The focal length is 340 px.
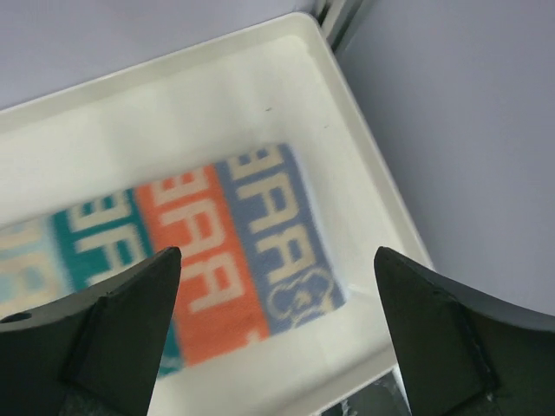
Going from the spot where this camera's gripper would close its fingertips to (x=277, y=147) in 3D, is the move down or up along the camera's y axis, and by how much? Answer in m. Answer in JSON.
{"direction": "up", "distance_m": 0.069}

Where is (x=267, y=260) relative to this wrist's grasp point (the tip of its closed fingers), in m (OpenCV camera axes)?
(-0.008, 0.017, 0.106)

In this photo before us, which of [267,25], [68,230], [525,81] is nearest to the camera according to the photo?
[525,81]

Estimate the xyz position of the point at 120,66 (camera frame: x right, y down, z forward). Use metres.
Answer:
(-0.118, -0.106, 0.246)

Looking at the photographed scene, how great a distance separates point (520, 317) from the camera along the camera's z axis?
7.2 centimetres

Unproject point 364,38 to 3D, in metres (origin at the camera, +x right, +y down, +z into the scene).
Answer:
(0.067, -0.140, 0.272)

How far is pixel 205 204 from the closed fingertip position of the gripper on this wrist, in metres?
0.12

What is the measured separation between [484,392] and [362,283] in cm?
20.1

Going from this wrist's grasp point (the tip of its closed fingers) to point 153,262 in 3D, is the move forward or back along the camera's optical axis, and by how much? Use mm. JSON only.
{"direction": "back", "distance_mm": 26}

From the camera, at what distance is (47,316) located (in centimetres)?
7.5

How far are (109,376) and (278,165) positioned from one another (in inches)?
7.68

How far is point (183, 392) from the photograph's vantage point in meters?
0.24

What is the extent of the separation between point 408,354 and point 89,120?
10.01 inches

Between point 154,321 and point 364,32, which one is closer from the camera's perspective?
point 154,321

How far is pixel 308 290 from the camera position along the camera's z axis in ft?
0.84

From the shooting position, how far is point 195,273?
9.72 inches

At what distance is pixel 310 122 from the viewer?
0.27m

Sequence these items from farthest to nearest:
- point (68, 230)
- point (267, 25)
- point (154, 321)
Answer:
1. point (267, 25)
2. point (68, 230)
3. point (154, 321)

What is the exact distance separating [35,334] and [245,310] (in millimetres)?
195

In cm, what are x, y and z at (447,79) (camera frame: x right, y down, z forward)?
(10.6, -8.5, 21.6)

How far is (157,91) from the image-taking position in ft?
0.84

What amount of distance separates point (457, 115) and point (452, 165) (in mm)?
39

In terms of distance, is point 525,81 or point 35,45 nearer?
point 525,81

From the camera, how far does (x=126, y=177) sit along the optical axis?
0.814 ft

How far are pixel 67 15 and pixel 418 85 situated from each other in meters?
0.22

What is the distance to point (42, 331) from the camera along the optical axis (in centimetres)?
6.3
